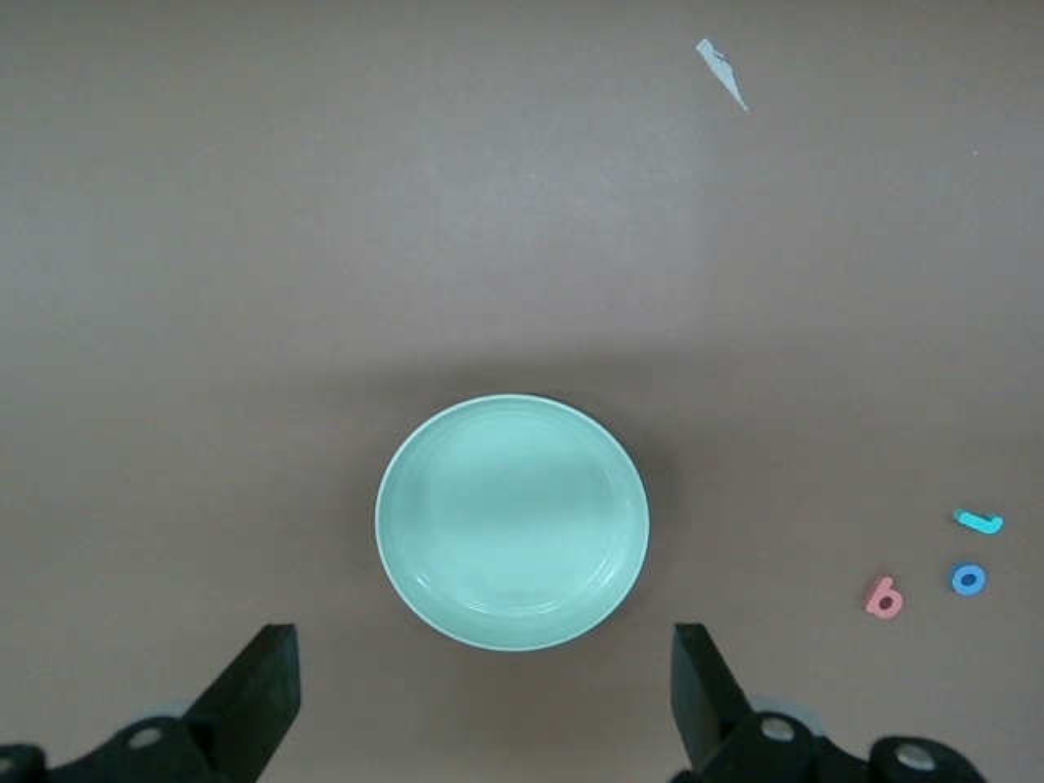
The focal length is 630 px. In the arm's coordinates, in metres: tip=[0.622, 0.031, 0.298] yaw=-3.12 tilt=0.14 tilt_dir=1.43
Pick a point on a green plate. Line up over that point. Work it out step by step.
Green plate: pixel (513, 509)
Where the gripper would land: (520, 398)
Gap right in the image ≈ -0.009 m
Gap up in the image ≈ -0.090 m
Image right, in the arm's axes = (cos(yaw), sin(yaw)) = (cos(-3.12), sin(-3.12)) = (-1.000, -0.022)
Image up, in the arm's axes = (-sin(yaw), cos(yaw)) = (0.022, -1.000)
Move = gap right · image right + gap up · image up = -0.009 · (-1.000, -0.022) + (-0.090) · (0.022, -1.000) = (0.007, 0.090) m
Goal = tip + move = (0.622, 0.031) + (0.007, 0.090) = (0.629, 0.121) m
Distance to move = √(0.007² + 0.090²) = 0.090 m
Lined up before the move (within 0.02 m)? 0.090 ≥ 0.02, so no
